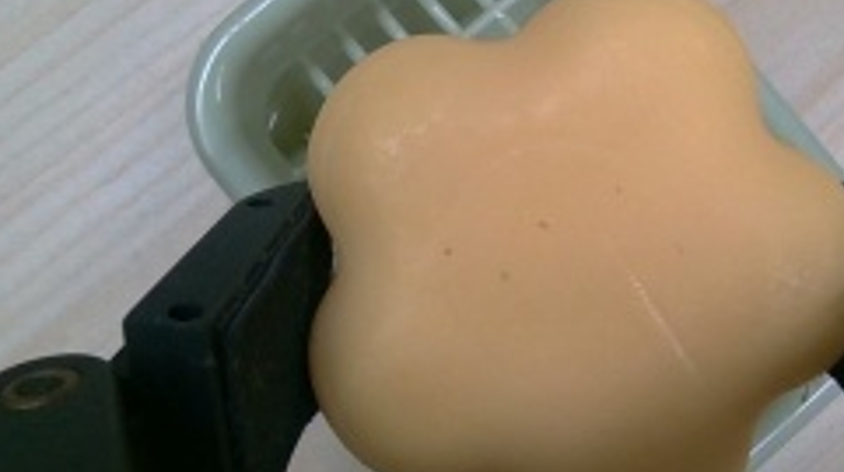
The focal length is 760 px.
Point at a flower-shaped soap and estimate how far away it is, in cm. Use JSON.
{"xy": [604, 277], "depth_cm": 7.8}
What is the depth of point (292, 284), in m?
0.08
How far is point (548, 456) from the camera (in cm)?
7.7
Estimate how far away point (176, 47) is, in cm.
16.4
